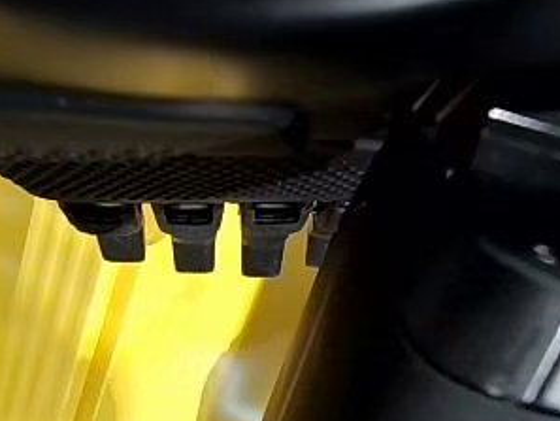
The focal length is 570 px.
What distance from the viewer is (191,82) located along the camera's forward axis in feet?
0.187

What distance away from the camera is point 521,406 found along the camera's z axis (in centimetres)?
5.4

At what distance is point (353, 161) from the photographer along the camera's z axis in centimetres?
8.0

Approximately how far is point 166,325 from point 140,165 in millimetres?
176

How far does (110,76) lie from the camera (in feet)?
0.186

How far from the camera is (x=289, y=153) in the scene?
6.9cm

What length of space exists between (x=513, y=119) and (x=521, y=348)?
21mm

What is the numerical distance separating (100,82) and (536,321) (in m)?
0.046

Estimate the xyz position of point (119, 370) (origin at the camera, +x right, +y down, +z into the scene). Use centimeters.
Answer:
(-6.8, 6.8, 23.2)

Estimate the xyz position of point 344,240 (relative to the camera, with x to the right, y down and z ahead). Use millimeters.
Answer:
(7, 4, 67)

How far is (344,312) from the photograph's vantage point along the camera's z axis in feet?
0.208

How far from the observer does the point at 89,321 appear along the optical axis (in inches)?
8.39

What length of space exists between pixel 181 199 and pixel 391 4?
0.052m

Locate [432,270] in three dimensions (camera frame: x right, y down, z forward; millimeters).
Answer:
(15, 6, 56)

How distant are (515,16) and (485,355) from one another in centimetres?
2.9

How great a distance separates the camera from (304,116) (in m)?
0.062

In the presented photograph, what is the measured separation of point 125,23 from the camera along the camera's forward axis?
2.02 inches
